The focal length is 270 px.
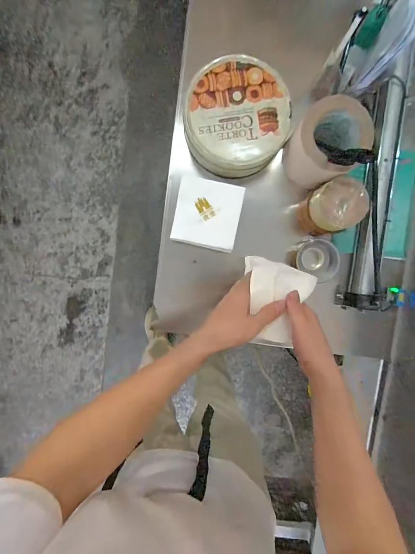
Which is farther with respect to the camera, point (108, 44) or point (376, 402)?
point (108, 44)

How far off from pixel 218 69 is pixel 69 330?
4.020 ft

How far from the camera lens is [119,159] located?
127.1cm

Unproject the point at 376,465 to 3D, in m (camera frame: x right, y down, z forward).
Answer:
(0.349, 0.389, 0.560)

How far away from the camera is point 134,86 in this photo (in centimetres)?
127.9

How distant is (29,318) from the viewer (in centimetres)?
128.1

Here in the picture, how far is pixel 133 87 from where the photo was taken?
4.201ft

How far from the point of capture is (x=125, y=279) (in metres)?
1.31

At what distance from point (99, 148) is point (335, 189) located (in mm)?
1201

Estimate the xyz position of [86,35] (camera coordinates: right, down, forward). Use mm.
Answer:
(-553, -1104, 1244)

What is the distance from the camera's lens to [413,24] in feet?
1.23

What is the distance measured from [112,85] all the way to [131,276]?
2.962 ft

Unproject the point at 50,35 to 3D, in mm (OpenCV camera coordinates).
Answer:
(-699, -1072, 1208)

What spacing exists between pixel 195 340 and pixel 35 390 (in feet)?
4.24

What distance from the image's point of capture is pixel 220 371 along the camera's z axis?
1.02 metres

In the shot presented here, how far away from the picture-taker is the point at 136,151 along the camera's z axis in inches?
49.01

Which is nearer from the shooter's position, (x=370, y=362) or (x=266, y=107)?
(x=266, y=107)

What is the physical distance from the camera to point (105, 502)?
0.978 feet

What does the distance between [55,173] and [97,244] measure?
39.6cm

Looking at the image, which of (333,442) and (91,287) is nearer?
(333,442)

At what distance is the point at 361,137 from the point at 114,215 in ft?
3.59

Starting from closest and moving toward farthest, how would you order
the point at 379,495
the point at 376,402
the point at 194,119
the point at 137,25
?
the point at 379,495, the point at 194,119, the point at 376,402, the point at 137,25

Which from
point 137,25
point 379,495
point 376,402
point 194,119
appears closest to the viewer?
point 379,495
